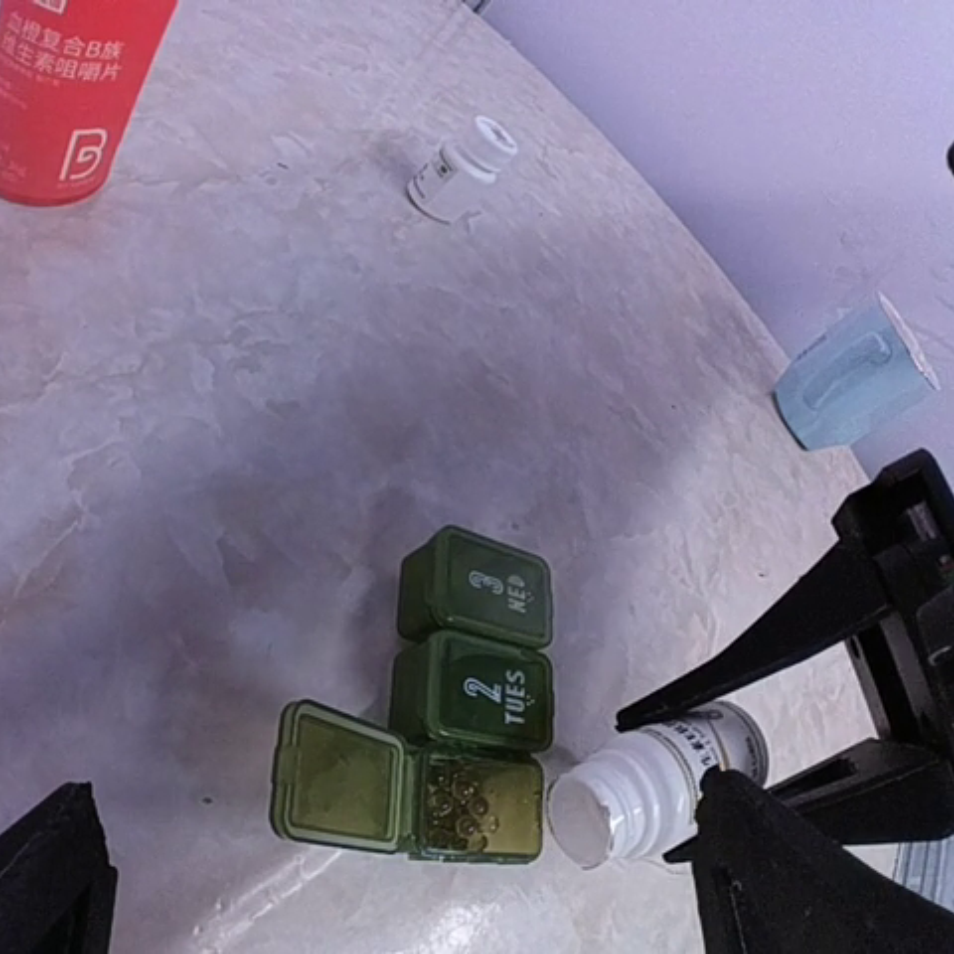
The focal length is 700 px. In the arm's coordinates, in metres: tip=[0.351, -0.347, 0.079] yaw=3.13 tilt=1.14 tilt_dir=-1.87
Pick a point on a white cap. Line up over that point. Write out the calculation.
White cap: at (489, 144)
Where the gripper would land: (299, 842)
Offset right in the picture ≈ 0.065 m
Offset up in the picture ≈ 0.272 m
Picture right, in the arm's axes = (cos(yaw), sin(yaw)) = (cos(3.13), sin(3.13)) = (-1.000, 0.012)
Picture up, in the arm's axes = (-sin(yaw), cos(yaw)) = (-0.012, -1.000)
Move = offset right × picture right + offset up × picture up = 0.065 × (-1.000, 0.012) + 0.272 × (-0.012, -1.000) = (-0.068, -0.271) m
New position = tip + move = (0.351, -0.347) + (-0.068, -0.271) = (0.283, -0.618) m
Distance to move = √((-0.068)² + (-0.271)²) = 0.279 m
Already lined up (within 0.02 m)? 0.279 ≥ 0.02, so no
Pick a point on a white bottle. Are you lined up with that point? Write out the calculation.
White bottle: at (625, 803)
Where the gripper would land: (299, 842)
Offset right in the picture ≈ 0.071 m
Offset up in the picture ≈ 0.007 m
Picture right, in the arm's axes = (cos(yaw), sin(yaw)) = (cos(3.13), sin(3.13)) = (-1.000, 0.012)
Picture up, in the arm's axes = (-sin(yaw), cos(yaw)) = (-0.012, -1.000)
Move = offset right × picture right + offset up × picture up = 0.071 × (-1.000, 0.012) + 0.007 × (-0.012, -1.000) = (-0.071, -0.006) m
New position = tip + move = (0.351, -0.347) + (-0.071, -0.006) = (0.280, -0.353) m
Distance to move = √((-0.071)² + (-0.006)²) = 0.071 m
Lined up (within 0.02 m)? 0.071 ≥ 0.02, so no
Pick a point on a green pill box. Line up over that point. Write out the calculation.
Green pill box: at (472, 585)
Where the gripper would land: (299, 842)
Offset right in the picture ≈ 0.049 m
Offset up in the picture ≈ 0.069 m
Picture right, in the arm's axes = (cos(yaw), sin(yaw)) = (cos(3.13), sin(3.13)) = (-1.000, 0.012)
Picture up, in the arm's axes = (-sin(yaw), cos(yaw)) = (-0.012, -1.000)
Move = offset right × picture right + offset up × picture up = 0.049 × (-1.000, 0.012) + 0.069 × (-0.012, -1.000) = (-0.050, -0.068) m
New position = tip + move = (0.351, -0.347) + (-0.050, -0.068) = (0.301, -0.415) m
Distance to move = √((-0.050)² + (-0.068)²) = 0.084 m
Already lined up (within 0.02 m)? 0.084 ≥ 0.02, so no
